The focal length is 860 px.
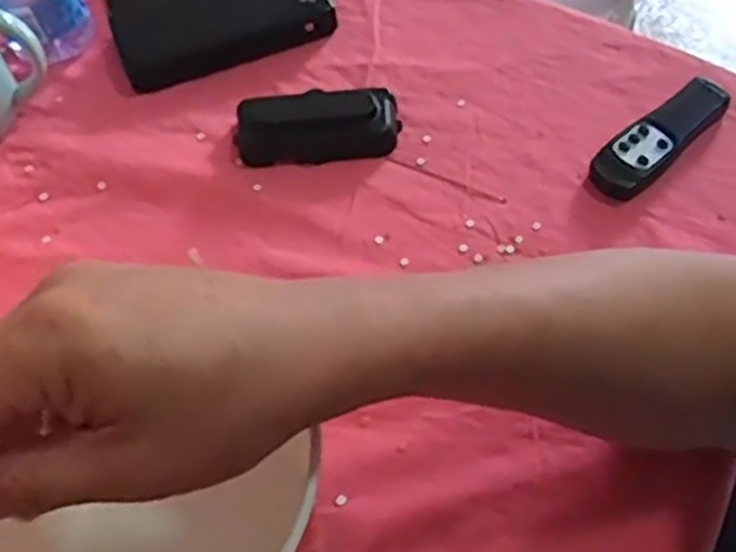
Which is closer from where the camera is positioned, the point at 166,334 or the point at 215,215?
the point at 166,334

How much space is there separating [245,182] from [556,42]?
0.821ft

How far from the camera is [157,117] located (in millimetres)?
613

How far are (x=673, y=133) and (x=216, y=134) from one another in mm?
309

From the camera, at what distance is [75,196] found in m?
0.582

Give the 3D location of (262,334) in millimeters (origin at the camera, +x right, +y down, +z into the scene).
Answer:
(-33, 18, 278)

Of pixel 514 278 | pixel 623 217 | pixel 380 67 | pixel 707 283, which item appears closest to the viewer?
pixel 514 278

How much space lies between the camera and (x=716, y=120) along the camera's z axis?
1.831 ft

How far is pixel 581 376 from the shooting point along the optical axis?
0.351 metres

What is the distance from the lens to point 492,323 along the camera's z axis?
31.9 cm

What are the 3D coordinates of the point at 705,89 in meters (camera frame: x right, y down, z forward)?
(0.232, -0.129, 0.568)

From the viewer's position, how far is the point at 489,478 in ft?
1.484

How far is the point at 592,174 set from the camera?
21.52 inches

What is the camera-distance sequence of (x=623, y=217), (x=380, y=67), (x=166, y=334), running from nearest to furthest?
(x=166, y=334) < (x=623, y=217) < (x=380, y=67)

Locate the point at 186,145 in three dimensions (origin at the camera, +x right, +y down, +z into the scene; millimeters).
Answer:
(-122, -89, 595)

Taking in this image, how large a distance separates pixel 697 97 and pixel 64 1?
45.0 centimetres

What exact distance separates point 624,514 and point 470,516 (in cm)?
7.9

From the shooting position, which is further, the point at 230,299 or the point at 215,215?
the point at 215,215

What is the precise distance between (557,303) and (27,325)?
0.628 ft

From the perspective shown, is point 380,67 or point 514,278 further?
point 380,67

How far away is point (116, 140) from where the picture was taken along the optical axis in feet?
1.976

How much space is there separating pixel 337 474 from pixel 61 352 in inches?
9.34

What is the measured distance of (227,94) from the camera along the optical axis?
2.044ft
